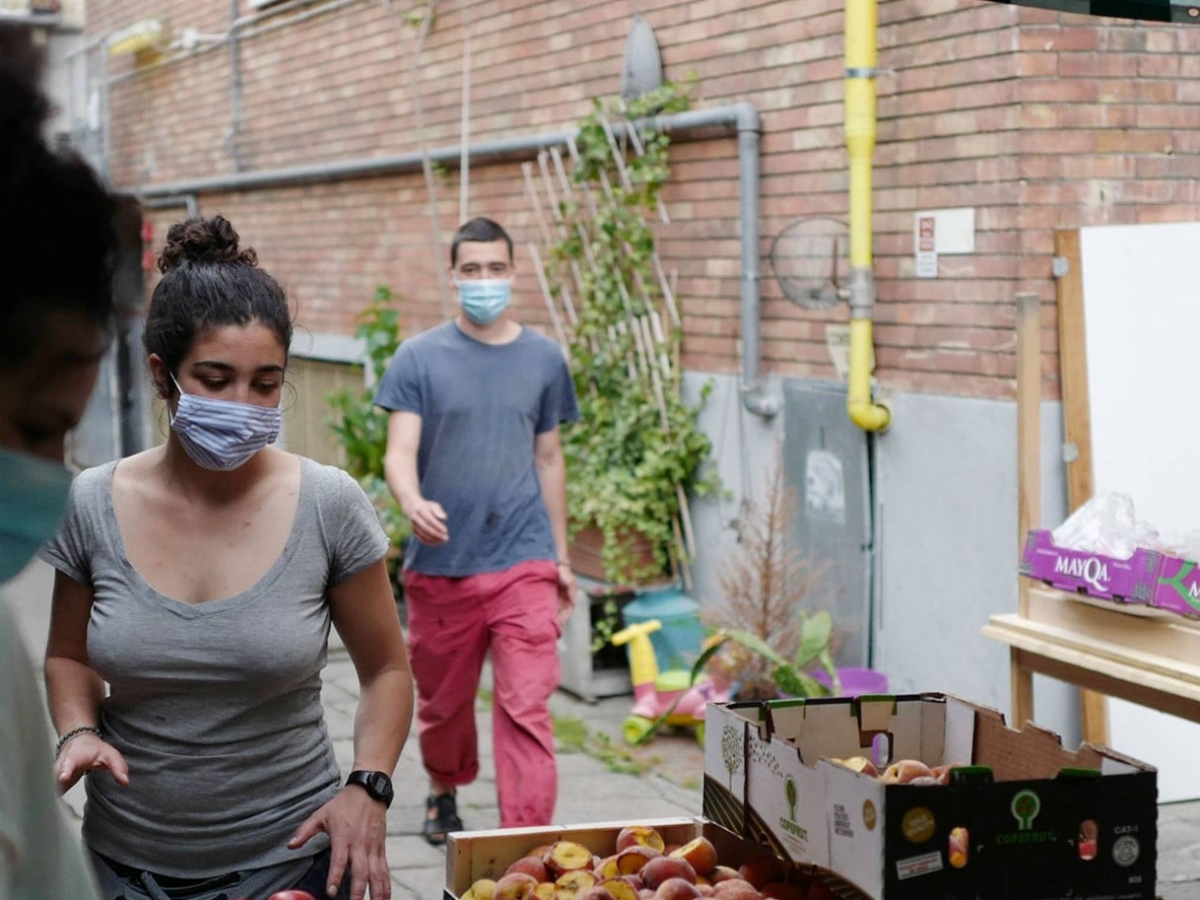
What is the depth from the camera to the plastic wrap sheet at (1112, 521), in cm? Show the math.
Edges: (1055, 529), (1158, 549)
True span across the line of sight ≈ 26.8 cm
Apparent span = √((1158 - 1055)² + (549 - 529)²) = 105 px
Focal length ≈ 2000 px
Depth = focal length × true span / apparent span = 2000 × 26.8 / 105 = 510.5 cm
